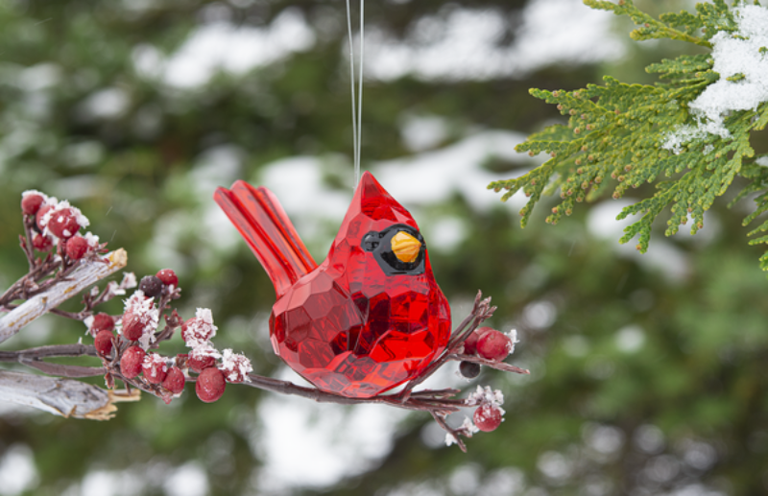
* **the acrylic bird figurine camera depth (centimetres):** 21.2
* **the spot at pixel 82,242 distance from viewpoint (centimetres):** 20.3
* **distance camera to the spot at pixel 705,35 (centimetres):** 20.6
